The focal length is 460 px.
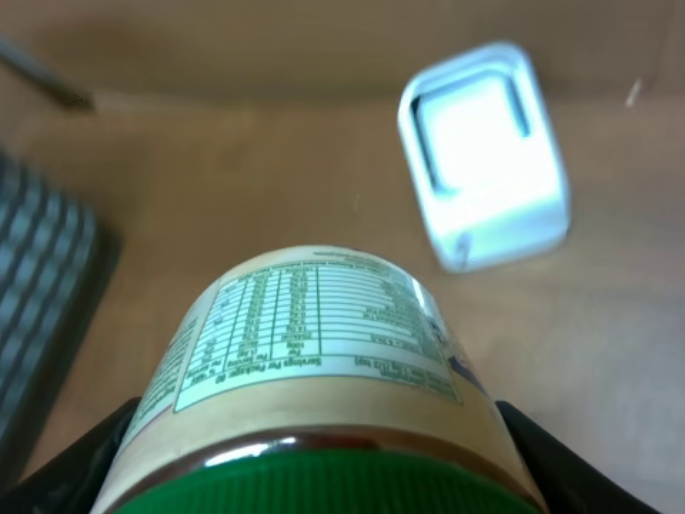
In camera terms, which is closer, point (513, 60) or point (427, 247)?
point (513, 60)

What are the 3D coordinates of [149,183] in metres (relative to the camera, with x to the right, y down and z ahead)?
(-0.234, -0.089, 0.553)

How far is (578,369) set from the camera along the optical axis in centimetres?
29.7

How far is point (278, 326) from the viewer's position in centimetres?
7.8

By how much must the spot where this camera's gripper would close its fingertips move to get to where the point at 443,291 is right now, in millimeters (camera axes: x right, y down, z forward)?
(78, -8, 258)

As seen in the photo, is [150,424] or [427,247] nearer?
[150,424]

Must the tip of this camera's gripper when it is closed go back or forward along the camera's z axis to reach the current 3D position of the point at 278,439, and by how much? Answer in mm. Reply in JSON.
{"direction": "back", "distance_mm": 37}

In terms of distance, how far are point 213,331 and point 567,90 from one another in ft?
1.247

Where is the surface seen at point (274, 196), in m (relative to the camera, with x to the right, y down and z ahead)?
(-0.068, -0.060, 0.460)

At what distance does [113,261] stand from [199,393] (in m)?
0.515

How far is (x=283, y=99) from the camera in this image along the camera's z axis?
508 mm

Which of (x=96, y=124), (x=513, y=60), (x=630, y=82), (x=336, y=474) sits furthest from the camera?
(x=96, y=124)

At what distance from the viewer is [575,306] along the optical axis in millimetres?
311

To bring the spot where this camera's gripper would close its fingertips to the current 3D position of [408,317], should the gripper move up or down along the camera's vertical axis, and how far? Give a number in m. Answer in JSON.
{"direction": "up", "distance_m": 0.023}

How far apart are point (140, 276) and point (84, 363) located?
0.353ft

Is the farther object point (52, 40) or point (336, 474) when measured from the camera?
point (52, 40)

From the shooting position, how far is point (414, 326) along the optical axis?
8.5 centimetres

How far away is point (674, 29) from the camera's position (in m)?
0.302

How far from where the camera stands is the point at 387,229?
15.45 inches

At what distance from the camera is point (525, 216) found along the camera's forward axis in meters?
0.305

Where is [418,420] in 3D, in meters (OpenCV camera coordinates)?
(0.010, 0.022, 0.063)

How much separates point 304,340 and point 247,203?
41.3 cm

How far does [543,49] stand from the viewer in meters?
0.345

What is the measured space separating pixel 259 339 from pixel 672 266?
31.5 cm

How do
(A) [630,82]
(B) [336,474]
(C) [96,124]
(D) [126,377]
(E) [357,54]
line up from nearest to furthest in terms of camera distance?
1. (B) [336,474]
2. (A) [630,82]
3. (E) [357,54]
4. (D) [126,377]
5. (C) [96,124]

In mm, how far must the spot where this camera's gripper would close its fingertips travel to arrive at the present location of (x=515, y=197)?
239

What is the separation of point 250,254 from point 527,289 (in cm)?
24.9
